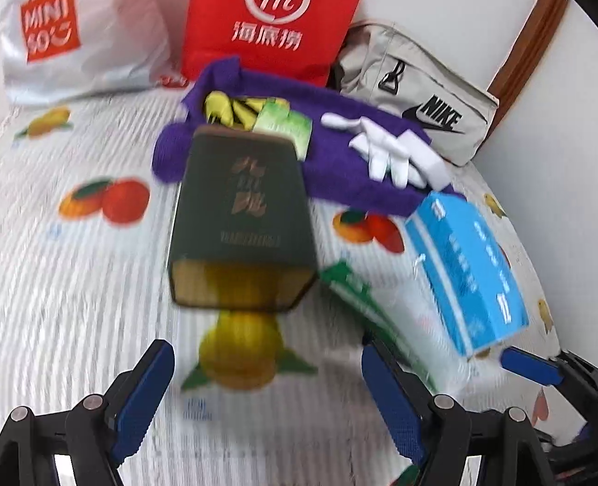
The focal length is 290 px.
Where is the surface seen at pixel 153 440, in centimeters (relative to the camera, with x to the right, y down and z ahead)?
(-7.9, 10.9, 11.4)

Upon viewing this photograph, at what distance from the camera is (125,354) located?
5.39 inches

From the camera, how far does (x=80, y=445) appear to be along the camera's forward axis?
0.04 m

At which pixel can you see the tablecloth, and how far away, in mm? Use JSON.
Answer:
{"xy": [41, 271], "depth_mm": 140}

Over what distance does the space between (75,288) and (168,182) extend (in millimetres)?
119

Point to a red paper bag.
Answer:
(277, 11)

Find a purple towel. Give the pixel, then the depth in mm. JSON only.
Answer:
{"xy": [332, 178], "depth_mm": 252}

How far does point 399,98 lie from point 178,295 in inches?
17.03

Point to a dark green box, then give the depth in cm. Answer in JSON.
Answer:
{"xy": [240, 220], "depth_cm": 14.6}

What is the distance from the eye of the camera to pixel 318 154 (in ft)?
1.03

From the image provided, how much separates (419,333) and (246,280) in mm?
157

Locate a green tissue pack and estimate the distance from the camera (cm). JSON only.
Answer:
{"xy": [286, 125], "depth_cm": 25.3}

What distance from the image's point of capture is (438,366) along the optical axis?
0.659ft

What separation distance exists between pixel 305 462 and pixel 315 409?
0.04m

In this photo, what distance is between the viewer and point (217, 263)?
13.0 cm

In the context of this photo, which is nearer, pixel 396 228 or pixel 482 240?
pixel 482 240

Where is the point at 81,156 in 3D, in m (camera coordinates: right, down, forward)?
(-0.209, -0.092, 0.209)

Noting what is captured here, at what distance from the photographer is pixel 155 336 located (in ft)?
0.50

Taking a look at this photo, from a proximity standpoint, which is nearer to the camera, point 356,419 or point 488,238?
point 356,419

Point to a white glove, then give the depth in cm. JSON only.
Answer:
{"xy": [384, 155], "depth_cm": 32.2}

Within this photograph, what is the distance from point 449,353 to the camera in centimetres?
21.7

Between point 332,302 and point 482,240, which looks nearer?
point 332,302

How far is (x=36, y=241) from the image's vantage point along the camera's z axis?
0.491ft
